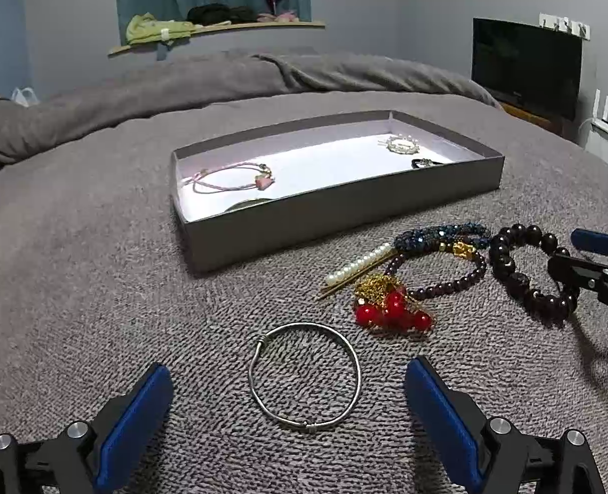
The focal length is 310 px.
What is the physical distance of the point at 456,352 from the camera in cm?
12.2

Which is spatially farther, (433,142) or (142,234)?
(433,142)

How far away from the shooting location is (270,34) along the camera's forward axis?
1.941m

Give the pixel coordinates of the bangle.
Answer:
(305, 375)

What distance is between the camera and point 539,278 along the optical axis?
159 millimetres

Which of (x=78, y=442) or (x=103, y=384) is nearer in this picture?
(x=78, y=442)

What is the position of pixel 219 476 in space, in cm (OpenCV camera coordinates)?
(-3.0, 8.1, 8.4)

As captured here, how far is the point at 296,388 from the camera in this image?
0.112m

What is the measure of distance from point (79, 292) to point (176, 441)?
0.452 ft

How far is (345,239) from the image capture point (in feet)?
0.655

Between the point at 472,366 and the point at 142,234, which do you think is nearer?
the point at 472,366

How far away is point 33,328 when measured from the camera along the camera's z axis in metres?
0.136

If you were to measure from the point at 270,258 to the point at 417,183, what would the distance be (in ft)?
0.397

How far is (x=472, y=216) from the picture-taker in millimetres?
221

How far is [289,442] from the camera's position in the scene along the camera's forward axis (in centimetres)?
9.5

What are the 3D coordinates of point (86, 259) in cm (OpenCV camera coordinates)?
(-17.5, 0.5, 20.4)

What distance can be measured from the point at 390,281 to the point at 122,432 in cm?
13.1

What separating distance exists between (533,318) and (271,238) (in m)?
0.165
